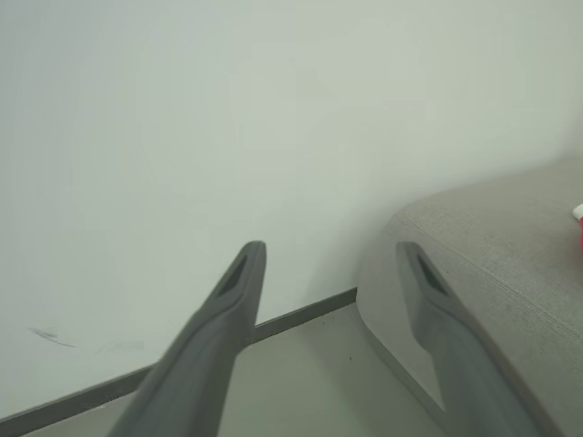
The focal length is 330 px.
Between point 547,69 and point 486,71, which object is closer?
point 486,71

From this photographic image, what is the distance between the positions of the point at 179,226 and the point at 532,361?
0.46 m

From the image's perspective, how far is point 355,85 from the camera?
478 millimetres

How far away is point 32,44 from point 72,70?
3.6 cm

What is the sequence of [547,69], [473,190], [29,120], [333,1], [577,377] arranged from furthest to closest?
[547,69]
[473,190]
[333,1]
[29,120]
[577,377]

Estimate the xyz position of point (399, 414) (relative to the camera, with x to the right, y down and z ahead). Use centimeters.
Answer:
(18.5, 33.8, 55.4)

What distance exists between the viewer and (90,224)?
1.391 ft

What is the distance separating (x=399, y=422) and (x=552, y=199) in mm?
447

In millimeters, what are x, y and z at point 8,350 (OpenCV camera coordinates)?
(-361, 169, 460)

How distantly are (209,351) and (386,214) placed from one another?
0.63 meters

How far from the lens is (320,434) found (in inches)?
20.85

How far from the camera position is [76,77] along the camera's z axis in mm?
343

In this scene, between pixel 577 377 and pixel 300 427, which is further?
pixel 300 427

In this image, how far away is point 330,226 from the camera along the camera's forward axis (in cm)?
60.7

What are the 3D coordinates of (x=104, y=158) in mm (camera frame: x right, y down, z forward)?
(-207, -67, 394)

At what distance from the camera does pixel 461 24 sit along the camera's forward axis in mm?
495

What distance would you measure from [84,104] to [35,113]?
0.04 metres

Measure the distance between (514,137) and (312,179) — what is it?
557mm

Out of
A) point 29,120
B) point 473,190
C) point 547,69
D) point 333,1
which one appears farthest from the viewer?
point 547,69

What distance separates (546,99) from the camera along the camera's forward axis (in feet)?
2.32

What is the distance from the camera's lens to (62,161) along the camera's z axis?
0.38 m

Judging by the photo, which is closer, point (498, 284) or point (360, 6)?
point (498, 284)

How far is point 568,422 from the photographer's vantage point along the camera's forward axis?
28.9cm
